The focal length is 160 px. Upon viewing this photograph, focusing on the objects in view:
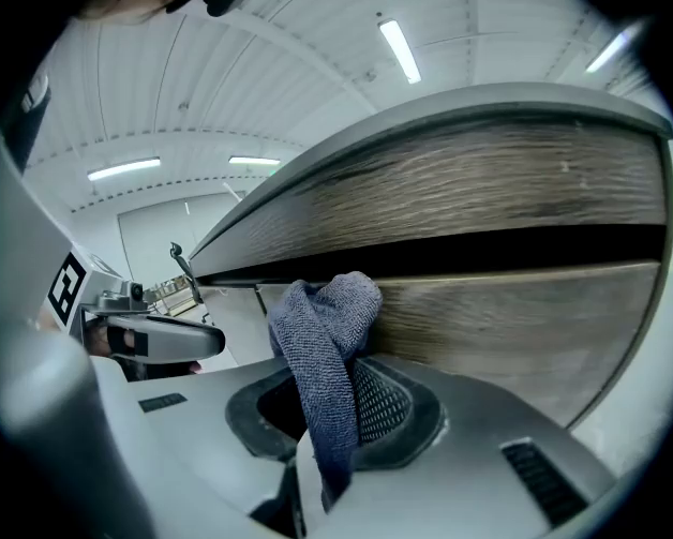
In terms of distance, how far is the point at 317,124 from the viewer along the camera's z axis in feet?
8.615

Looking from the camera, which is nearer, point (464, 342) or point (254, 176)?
point (464, 342)

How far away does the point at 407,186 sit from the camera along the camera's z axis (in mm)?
70

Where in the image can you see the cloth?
(327, 317)

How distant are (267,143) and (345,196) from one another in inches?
154.05

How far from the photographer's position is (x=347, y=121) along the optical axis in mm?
2688

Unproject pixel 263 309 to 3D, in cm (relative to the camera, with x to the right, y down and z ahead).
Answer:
(-9.7, 5.2, 20.0)

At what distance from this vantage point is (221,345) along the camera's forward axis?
0.120 meters

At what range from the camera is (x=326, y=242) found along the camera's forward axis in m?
0.106

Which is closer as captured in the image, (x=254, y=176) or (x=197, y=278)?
(x=197, y=278)

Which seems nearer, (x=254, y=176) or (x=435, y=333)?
(x=435, y=333)

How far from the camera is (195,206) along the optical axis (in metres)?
3.184

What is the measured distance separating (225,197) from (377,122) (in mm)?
5211

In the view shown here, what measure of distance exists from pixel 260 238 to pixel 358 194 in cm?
10.4

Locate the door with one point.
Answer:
(517, 329)

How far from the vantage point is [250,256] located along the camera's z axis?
0.546 ft

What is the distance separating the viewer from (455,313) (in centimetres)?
8.0

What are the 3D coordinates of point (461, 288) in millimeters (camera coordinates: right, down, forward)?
(67, 10, 74)

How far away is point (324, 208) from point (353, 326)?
0.073 m
